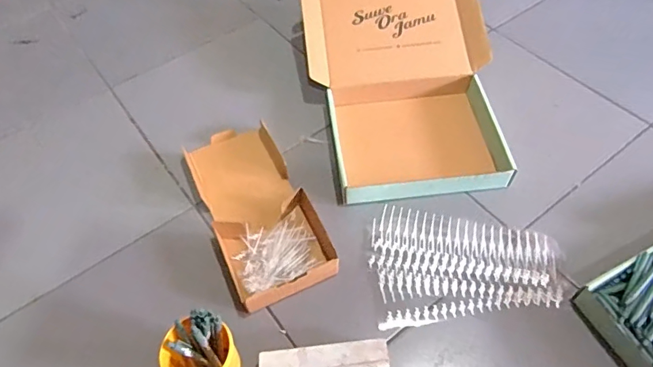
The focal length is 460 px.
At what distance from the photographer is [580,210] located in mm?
798

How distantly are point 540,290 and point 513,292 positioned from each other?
41 mm

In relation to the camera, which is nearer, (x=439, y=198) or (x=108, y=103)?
(x=439, y=198)

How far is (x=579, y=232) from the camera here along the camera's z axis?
77.3 cm

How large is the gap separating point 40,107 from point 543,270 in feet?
3.370

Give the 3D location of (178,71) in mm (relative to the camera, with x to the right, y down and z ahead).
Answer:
(-329, -250, 1025)

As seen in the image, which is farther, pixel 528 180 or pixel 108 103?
pixel 108 103

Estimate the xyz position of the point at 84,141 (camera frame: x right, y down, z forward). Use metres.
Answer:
(-0.481, -0.083, 0.919)

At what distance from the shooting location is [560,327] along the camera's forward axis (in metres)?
0.681

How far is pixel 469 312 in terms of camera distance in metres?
0.707

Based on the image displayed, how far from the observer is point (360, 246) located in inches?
30.51

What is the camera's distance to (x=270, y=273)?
75.2 centimetres

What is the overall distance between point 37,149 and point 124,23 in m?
0.389

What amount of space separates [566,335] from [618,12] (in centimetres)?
85.6

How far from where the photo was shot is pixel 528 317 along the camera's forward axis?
0.696 meters

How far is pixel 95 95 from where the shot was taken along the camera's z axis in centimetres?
99.0

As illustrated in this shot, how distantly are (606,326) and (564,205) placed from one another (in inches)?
8.95

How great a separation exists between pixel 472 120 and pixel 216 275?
0.551 meters

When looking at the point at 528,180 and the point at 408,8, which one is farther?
the point at 408,8

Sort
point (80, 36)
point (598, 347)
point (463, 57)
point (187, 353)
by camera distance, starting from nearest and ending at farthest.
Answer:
point (187, 353)
point (598, 347)
point (463, 57)
point (80, 36)

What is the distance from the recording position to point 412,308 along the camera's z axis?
0.713m

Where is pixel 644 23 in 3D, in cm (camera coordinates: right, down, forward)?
(75.2, -37.8, 109.2)

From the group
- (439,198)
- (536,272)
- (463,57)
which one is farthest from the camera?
(463,57)
